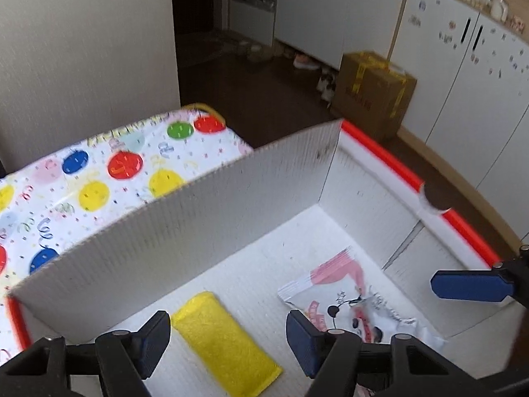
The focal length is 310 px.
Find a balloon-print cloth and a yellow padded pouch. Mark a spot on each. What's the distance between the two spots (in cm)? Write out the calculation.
Balloon-print cloth: pixel (4, 241), depth ≈ 28.7 cm
Yellow padded pouch: pixel (242, 367), depth ≈ 21.6 cm
Difference across the image ≈ 28.5 cm
Depth difference = 28.7 - 21.6 = 7.1 cm
Total distance = sqrt(difference across the image^2 + depth difference^2) = sqrt(28.5^2 + 7.1^2) = 29.4 cm
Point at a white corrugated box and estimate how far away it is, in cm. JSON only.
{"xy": [239, 232], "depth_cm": 26.6}
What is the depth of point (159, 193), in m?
0.328
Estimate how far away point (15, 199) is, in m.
0.319
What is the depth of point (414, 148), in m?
1.540
